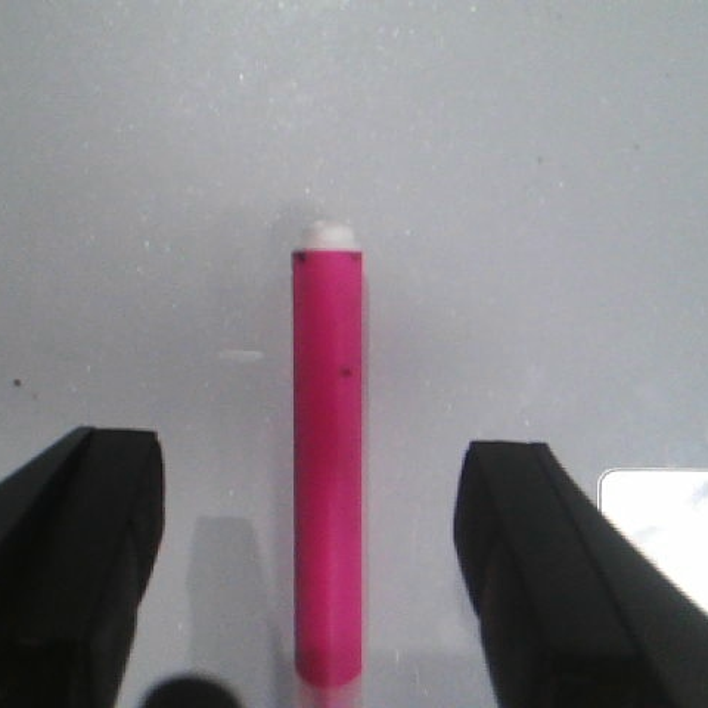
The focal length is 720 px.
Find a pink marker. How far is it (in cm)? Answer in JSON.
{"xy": [329, 261], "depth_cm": 15.9}
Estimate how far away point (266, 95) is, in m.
0.171
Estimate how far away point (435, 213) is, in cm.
16.9
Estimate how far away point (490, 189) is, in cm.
16.8
